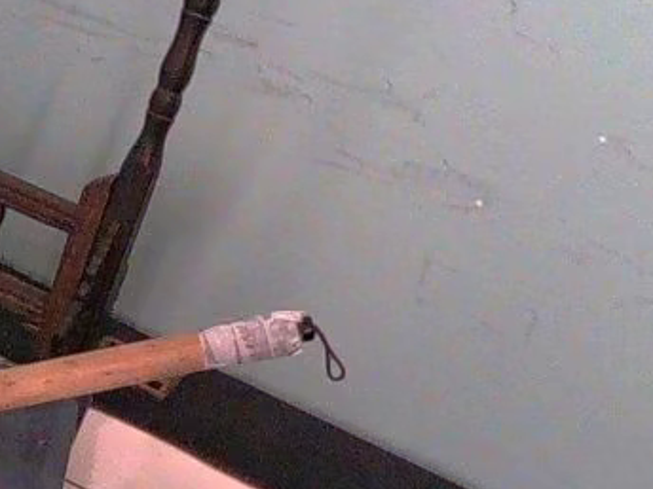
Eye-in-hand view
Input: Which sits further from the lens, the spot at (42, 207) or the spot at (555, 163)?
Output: spot at (555, 163)
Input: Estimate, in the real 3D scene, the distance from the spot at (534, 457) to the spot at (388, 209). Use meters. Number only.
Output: 0.167
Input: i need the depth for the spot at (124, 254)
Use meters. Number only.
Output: 0.311
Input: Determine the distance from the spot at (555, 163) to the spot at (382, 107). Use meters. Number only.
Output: 0.089
